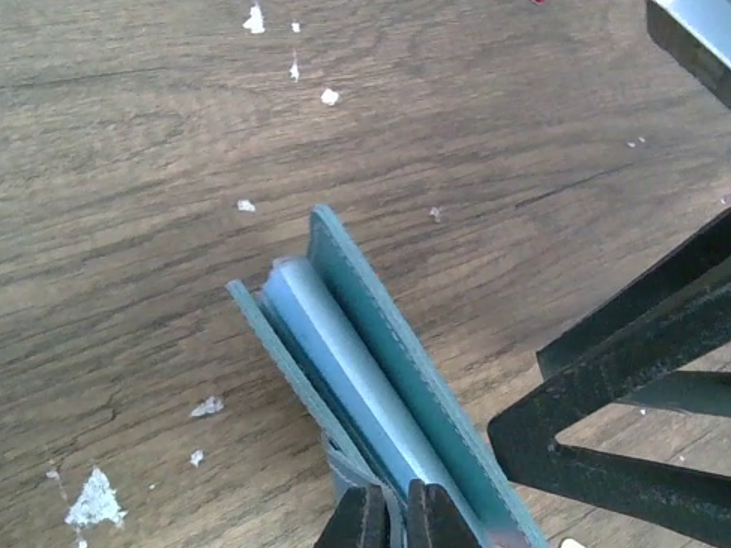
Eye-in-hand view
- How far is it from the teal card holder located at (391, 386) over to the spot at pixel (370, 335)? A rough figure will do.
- My estimate is 13 millimetres.
